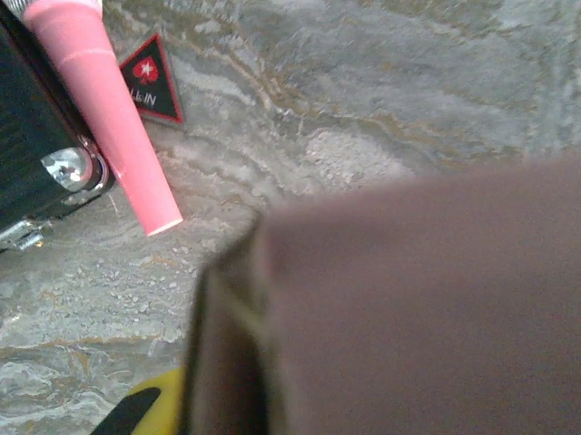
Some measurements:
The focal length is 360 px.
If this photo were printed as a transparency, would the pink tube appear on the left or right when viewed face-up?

Left.

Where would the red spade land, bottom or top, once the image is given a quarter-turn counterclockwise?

Bottom.

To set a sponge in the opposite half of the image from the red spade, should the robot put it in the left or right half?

Right.

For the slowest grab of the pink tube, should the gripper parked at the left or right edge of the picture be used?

Right.

